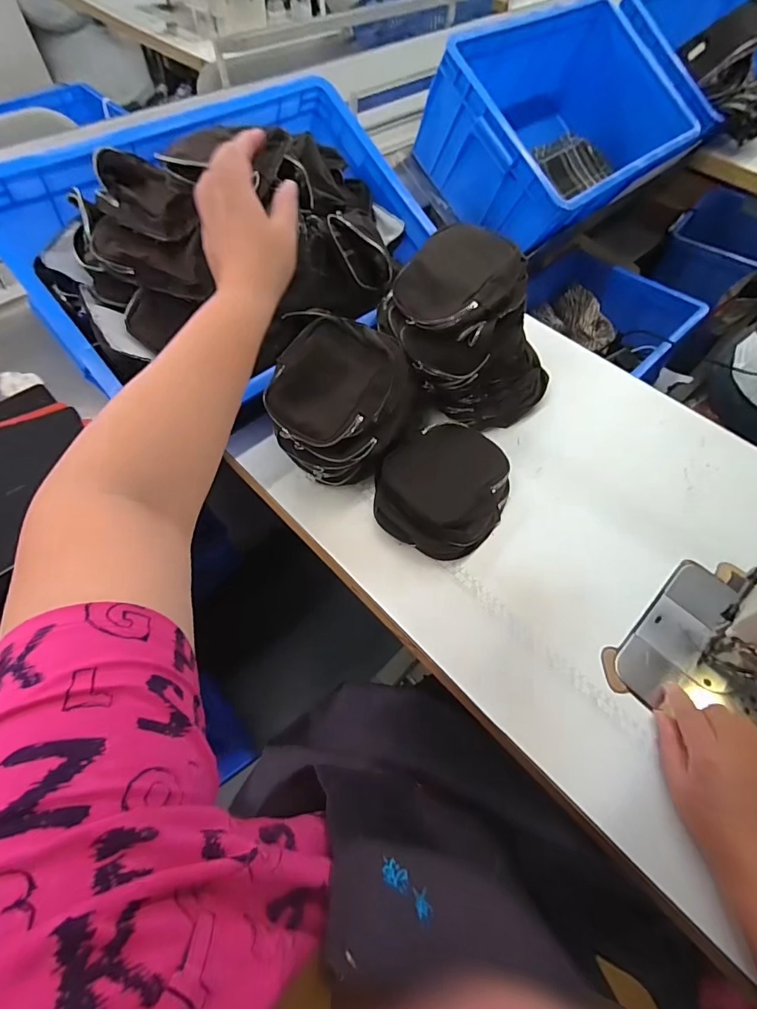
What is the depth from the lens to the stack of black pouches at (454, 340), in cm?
56.8
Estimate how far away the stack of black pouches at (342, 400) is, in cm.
54.0
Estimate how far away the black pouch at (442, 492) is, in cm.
53.7
